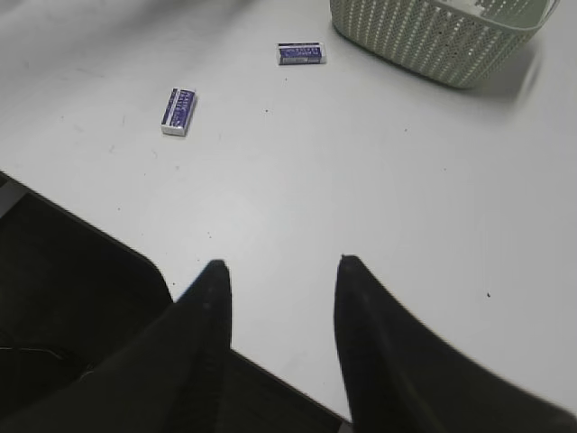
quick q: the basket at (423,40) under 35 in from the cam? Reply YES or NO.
YES.

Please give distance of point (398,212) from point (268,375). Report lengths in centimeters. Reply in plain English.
A string stretched from point (398,212) to point (268,375) would measure 17 cm.

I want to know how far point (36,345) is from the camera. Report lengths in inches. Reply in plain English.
In this image, the depth of point (36,345) is roughly 31 in.

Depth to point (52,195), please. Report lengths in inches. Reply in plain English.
The camera sees point (52,195) at a depth of 14 in.

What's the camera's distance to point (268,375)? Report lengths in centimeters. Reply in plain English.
The estimated depth of point (268,375) from the camera is 30 cm.

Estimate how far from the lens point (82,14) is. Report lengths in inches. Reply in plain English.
The distance between the lens and point (82,14) is 17 in.

